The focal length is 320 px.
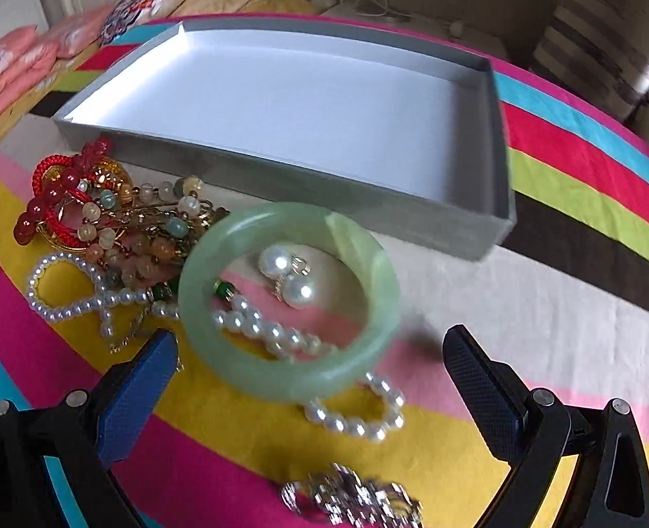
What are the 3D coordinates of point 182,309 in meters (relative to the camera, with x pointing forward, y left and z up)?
(0.099, 0.047, -0.016)

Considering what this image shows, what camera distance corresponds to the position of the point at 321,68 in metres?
0.208

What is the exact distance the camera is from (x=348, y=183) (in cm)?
11.9

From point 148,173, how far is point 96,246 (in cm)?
5.8

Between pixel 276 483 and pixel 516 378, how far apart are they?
85mm

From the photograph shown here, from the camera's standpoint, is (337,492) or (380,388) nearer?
(337,492)

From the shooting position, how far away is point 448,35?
59.4 centimetres

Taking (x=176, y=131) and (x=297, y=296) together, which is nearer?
(x=297, y=296)

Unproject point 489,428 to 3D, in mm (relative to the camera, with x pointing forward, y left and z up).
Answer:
(73, -47, -48)

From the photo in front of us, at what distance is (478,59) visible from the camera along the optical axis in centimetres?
18.5

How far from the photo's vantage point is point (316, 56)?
0.219 meters

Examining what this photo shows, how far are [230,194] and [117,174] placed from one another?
66mm

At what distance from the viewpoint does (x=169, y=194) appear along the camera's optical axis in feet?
0.460

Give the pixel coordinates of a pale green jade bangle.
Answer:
(289,299)

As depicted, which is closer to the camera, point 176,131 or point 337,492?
point 337,492

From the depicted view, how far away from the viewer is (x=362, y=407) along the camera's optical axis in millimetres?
105

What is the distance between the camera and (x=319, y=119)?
17.6cm

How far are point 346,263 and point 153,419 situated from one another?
0.322ft
